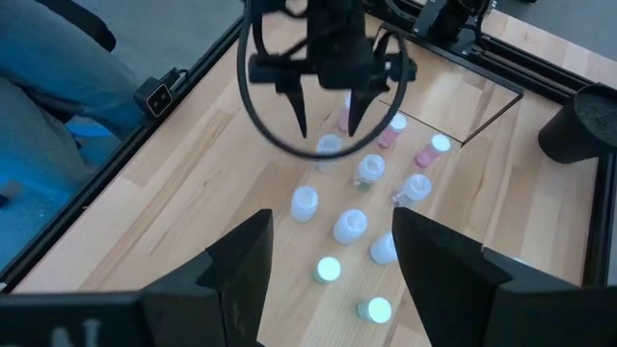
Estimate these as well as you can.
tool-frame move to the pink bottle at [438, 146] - 0.17 meters right; 0.06 meters down; 0.33 meters forward
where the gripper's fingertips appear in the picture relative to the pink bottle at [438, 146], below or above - below
